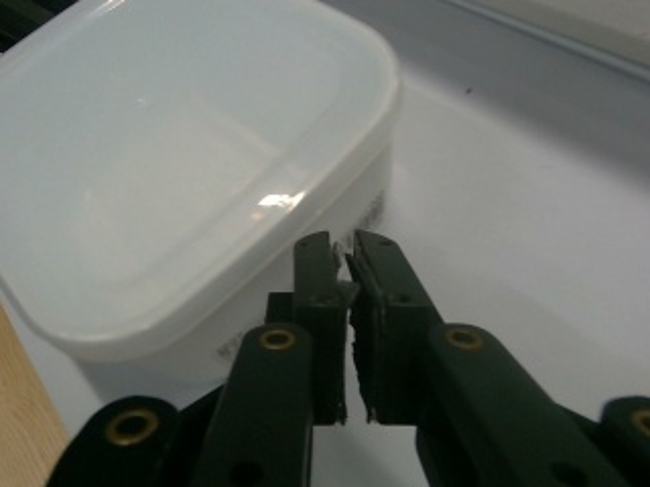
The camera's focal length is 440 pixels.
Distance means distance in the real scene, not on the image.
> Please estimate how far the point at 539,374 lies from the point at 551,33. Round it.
approx 14 cm
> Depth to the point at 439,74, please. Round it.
It's 20 cm away.
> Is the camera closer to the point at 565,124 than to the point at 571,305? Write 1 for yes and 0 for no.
0
